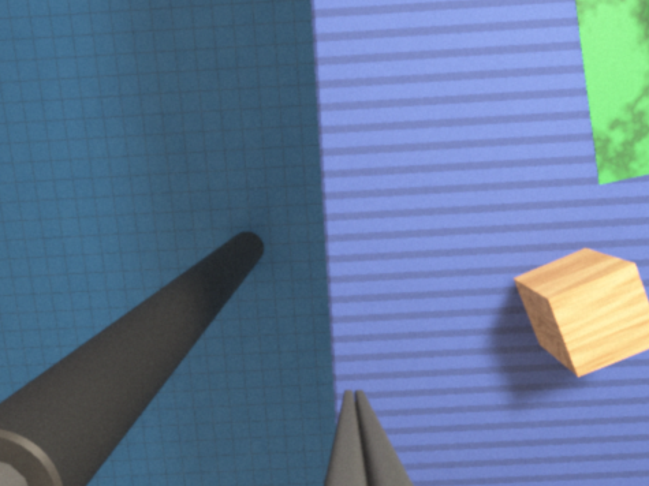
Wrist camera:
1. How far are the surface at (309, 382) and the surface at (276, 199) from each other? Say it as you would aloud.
Twenty inches
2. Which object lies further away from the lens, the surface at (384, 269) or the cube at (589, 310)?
The surface at (384, 269)
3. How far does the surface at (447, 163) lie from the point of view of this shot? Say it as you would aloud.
Eleven inches
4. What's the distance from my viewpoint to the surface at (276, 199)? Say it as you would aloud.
Forty-eight inches
